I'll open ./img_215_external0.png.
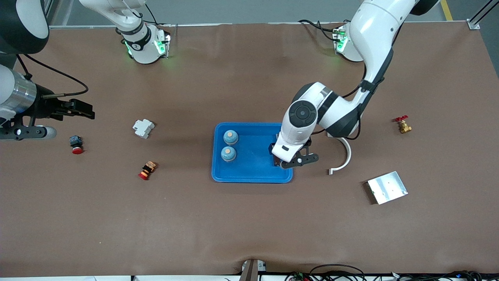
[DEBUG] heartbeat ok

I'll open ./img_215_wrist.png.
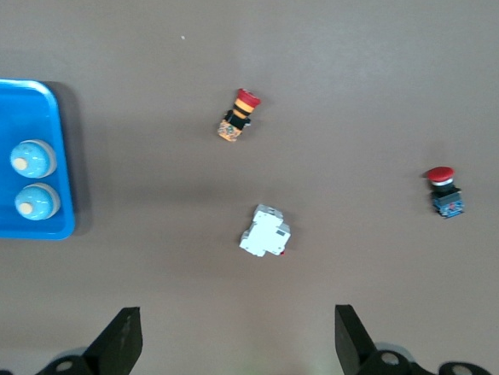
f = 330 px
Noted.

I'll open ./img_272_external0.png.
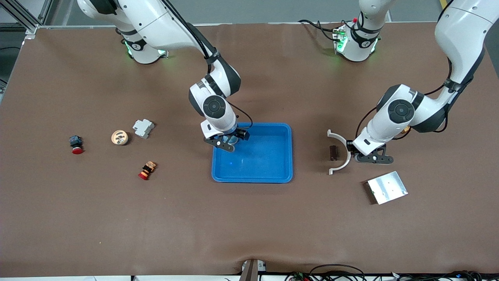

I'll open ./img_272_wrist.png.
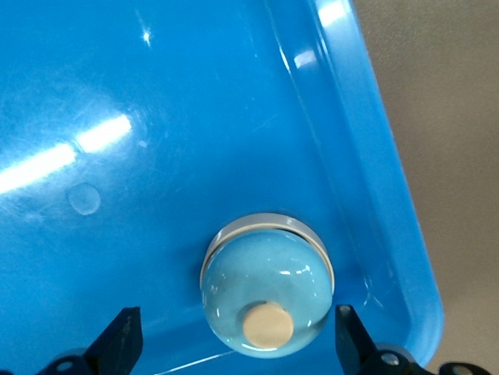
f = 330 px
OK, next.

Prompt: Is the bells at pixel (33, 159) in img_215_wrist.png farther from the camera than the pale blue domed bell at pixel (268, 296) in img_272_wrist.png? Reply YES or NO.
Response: YES

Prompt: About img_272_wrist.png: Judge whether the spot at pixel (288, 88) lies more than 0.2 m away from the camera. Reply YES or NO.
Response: NO

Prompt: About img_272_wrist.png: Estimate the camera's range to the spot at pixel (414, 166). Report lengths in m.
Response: 0.153

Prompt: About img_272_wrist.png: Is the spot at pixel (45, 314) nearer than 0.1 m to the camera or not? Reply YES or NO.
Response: NO

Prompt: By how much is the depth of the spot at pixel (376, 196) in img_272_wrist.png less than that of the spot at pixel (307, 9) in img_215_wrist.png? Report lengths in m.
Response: 0.349

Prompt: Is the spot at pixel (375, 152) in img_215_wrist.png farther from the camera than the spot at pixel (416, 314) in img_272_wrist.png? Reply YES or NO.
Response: YES

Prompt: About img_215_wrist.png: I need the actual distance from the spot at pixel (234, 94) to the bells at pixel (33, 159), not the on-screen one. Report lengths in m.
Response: 0.335

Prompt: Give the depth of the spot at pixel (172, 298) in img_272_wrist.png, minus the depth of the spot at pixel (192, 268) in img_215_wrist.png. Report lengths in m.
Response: -0.436

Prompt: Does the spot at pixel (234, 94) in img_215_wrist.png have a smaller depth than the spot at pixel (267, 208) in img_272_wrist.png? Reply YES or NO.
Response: NO

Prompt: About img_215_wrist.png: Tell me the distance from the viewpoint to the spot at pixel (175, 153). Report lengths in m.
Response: 0.550

